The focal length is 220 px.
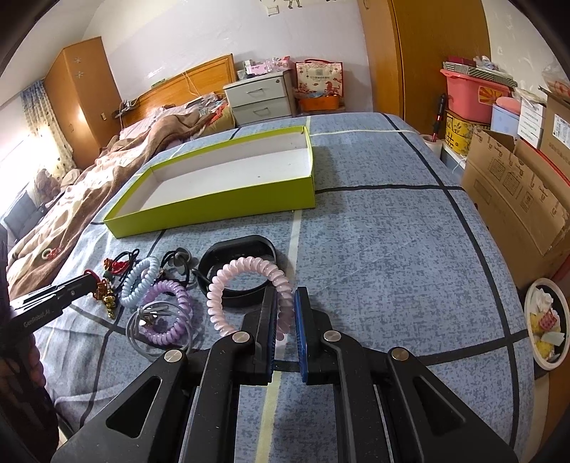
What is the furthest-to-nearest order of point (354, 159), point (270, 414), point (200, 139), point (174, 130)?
point (174, 130) → point (200, 139) → point (354, 159) → point (270, 414)

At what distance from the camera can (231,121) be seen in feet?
4.17

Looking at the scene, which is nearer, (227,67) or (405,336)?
(405,336)

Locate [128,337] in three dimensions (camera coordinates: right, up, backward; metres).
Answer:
(-0.119, -0.075, -0.125)

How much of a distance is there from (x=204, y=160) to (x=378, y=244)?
28.4 centimetres

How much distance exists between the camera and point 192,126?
1100 mm

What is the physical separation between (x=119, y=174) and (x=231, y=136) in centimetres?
56.2

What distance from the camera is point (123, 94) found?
5.018 feet

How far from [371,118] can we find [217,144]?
281mm

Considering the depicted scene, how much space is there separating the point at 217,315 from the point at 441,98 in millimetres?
1162

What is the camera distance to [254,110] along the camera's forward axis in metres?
1.23

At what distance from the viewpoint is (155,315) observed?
0.14 meters

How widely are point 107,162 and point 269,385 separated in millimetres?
1590

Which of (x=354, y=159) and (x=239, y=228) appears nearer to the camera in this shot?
(x=239, y=228)

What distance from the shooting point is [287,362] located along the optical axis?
10.9 cm

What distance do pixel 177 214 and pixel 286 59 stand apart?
1.63 m

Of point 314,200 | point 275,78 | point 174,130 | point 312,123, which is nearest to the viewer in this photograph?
point 314,200

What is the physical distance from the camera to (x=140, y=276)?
16.7 centimetres

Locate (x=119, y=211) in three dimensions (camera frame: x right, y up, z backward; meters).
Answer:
(-0.239, 0.041, -0.254)

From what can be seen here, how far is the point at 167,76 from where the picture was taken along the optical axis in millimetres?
1418

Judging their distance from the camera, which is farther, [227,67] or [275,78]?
[227,67]

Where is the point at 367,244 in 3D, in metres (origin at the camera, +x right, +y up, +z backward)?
(0.063, -0.004, -0.157)

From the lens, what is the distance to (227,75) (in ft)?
4.40
